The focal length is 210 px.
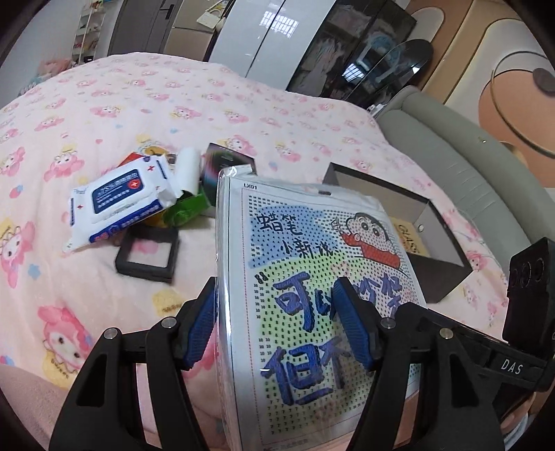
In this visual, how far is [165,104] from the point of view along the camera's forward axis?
47.8 cm

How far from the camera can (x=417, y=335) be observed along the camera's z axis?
0.066 meters

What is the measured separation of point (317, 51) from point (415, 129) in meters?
1.209

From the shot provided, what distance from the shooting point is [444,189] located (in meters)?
0.698

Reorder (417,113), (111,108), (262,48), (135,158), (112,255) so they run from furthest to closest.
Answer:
(262,48) → (417,113) → (111,108) → (135,158) → (112,255)

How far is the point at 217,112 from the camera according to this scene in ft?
1.809

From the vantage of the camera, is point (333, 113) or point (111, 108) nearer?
point (111, 108)

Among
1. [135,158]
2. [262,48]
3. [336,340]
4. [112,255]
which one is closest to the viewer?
[336,340]

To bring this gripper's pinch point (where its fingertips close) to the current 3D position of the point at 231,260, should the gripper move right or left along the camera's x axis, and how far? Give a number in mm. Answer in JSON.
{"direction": "left", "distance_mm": 22}

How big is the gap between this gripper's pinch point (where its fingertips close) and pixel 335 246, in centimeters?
4.7

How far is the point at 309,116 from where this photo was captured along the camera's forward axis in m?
0.967

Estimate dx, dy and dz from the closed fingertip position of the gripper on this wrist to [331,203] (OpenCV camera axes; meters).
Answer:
(0.044, -0.052, 0.033)

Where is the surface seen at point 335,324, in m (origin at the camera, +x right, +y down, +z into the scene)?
(0.033, 0.055, 0.106)

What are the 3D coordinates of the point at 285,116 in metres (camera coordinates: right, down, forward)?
(0.043, -0.463, 0.819)

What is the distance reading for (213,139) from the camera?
0.449 metres

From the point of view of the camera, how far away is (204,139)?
434mm

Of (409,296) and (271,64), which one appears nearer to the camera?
(409,296)

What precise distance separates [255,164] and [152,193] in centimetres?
24.8

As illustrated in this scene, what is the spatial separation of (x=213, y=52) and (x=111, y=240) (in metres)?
1.984

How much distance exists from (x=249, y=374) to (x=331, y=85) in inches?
87.07

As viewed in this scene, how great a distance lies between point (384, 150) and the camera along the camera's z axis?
855mm

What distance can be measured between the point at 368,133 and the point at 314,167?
0.670m

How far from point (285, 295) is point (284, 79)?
203.6 centimetres

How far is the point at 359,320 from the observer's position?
0.258 ft

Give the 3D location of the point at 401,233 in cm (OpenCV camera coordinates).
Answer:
(29.7, 1.7, 44.1)

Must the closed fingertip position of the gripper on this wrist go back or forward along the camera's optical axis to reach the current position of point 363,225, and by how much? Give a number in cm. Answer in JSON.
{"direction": "forward", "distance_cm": 3.3}

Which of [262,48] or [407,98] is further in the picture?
[262,48]
